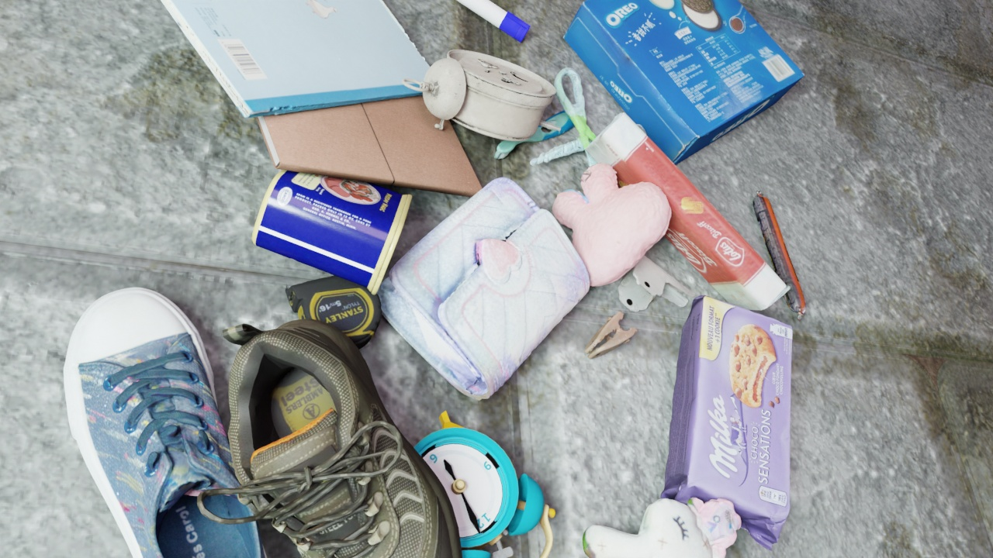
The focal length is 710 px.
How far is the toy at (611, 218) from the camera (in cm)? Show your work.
Edges: (579, 256), (659, 187)
Physical size ~ 9.5 cm
Size in the image = sqrt((659 - 579)**2 + (256 - 187)**2) = 106 px
Depth = focal length * physical size / size in the image = 710 * 9.5 / 106 = 63.6 cm
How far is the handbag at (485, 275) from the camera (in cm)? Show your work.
Edges: (555, 217), (419, 354)
Physical size ~ 15.7 cm
Size in the image = sqrt((555 - 419)**2 + (354 - 217)**2) = 193 px
Depth = focal length * physical size / size in the image = 710 * 15.7 / 193 = 57.8 cm
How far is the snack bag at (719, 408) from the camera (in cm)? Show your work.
Edges: (784, 322), (758, 543)
Physical size ~ 19.2 cm
Size in the image = sqrt((784 - 758)**2 + (543 - 322)**2) = 223 px
Depth = focal length * physical size / size in the image = 710 * 19.2 / 223 = 61.1 cm
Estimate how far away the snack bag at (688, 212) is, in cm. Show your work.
Edges: (604, 128), (768, 307)
Physical size ~ 23.1 cm
Size in the image = sqrt((768 - 604)**2 + (307 - 128)**2) = 243 px
Depth = focal length * physical size / size in the image = 710 * 23.1 / 243 = 67.5 cm
